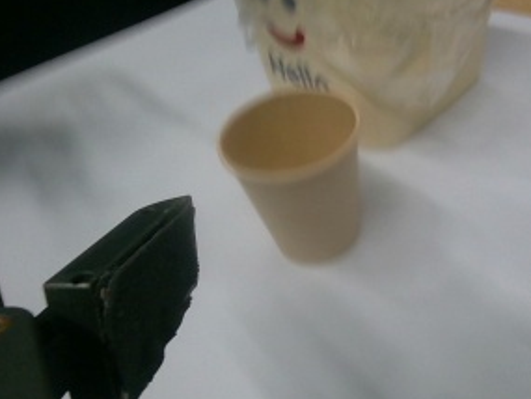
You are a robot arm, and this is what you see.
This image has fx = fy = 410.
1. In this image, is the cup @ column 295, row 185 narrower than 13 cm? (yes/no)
Yes
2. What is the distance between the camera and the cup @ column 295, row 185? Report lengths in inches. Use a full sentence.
The cup @ column 295, row 185 appears at a camera distance of 7.2 in.
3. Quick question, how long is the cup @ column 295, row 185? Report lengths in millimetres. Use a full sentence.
At its longest, the cup @ column 295, row 185 measures roughly 97 mm.
